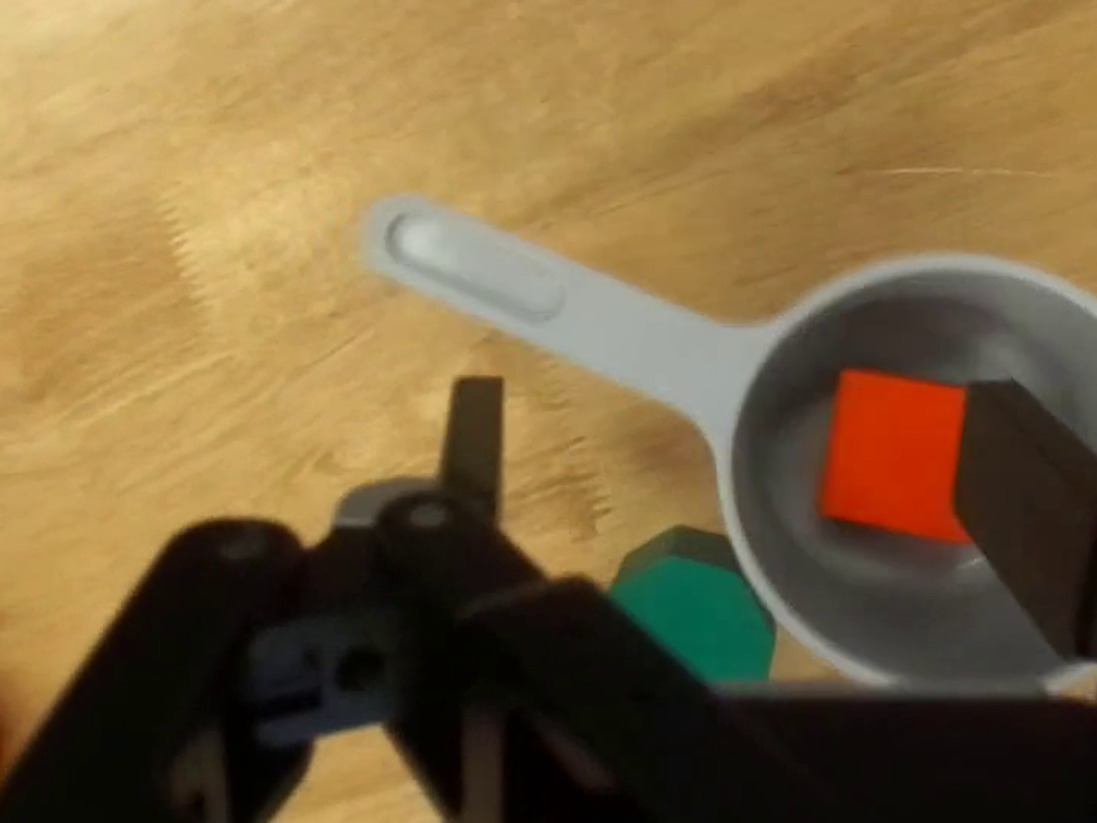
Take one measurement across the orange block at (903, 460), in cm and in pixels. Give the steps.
Physical span: about 3.3 cm
Edge pixels: (891, 532), (918, 379)
Apparent span = sqrt((918 - 891)^2 + (532 - 379)^2) = 155 px
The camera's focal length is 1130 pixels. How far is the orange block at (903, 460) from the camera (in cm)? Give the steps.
Depth = focal length * physical span / apparent span = 1130 * 3.3 / 155 = 24.1 cm
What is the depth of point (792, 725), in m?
0.09
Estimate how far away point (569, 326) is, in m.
0.23
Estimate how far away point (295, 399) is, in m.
0.30
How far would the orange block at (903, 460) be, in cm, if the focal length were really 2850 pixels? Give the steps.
Depth = focal length * physical span / apparent span = 2850 * 3.3 / 155 = 60.7 cm
